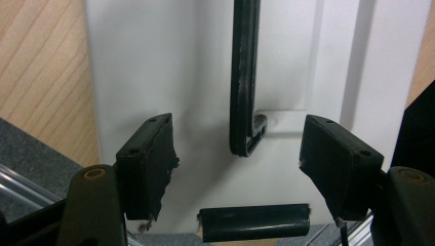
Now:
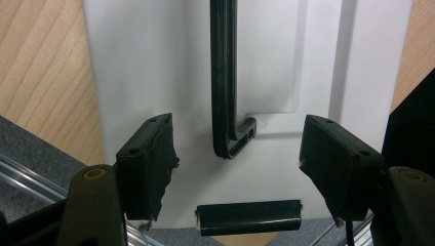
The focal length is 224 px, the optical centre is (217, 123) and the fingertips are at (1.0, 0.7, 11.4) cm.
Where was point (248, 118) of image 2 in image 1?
[259, 115]
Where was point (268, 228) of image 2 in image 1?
[273, 233]
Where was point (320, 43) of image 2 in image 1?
[337, 37]
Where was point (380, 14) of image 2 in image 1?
[399, 10]
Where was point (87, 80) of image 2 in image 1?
[82, 69]
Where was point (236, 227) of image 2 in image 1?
[241, 232]
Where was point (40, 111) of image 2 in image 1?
[26, 101]
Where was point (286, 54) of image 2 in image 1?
[302, 48]
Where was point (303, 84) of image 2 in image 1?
[316, 81]
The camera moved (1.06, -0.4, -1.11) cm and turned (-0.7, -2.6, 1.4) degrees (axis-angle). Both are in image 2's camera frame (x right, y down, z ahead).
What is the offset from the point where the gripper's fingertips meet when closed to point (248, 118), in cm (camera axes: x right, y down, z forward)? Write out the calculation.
Match in image 1: (259, 115)
Lens distortion: small
Without the rotation = (259, 115) rotated by (0.7, 2.6, -1.4) degrees = (269, 111)
Parallax in x = 269 − 248 = 21 px
Pixels from centre = 269 − 217 = 52 px
Depth = (focal length × move right − pixels from centre × move ahead) ÷ parallax = (224 × 1.06 − 52 × (-1.11)) ÷ 21 = (237.44 − (-57.72)) ÷ 21 = 295.16 ÷ 21 = 14.1 cm
Right of the camera = (x − centre x) × depth ÷ focal length = (248 − 217) × 14.1 ÷ 224 = 2.0 cm
Down from the camera = (y − centre y) × depth ÷ focal length = (118 − 123) × 14.1 ÷ 224 = -0.3 cm
Offset = (right, down, depth) − fingertips = (2.0, -0.3, 14.1) − (1.0, 0.7, 11.4) = (1.0, -1.0, 2.7) cm
Between the fingers? no
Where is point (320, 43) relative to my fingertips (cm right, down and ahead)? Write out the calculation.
Match in image 1: (337, 37)
Lens distortion: small
Without the rotation = (337, 37) rotated by (0.7, 2.6, -1.4) degrees = (349, 28)
Parallax in x = 349 − 320 = 29 px
Pixels from centre = 349 − 217 = 132 px
Depth = (focal length × move right − pixels from centre × move ahead) ÷ parallax = (224 × 1.06 − 132 × (-1.11)) ÷ 29 = (237.44 − (-146.52)) ÷ 29 = 383.96 ÷ 29 = 13.2 cm
Right of the camera = (x − centre x) × depth ÷ focal length = (320 − 217) × 13.2 ÷ 224 = 6.1 cm
Down from the camera = (y − centre y) × depth ÷ focal length = (43 − 123) × 13.2 ÷ 224 = -4.7 cm
Offset = (right, down, depth) − fingertips = (6.1, -4.7, 13.2) − (1.0, 0.7, 11.4) = (5.1, -5.4, 1.8) cm
Between the fingers? no
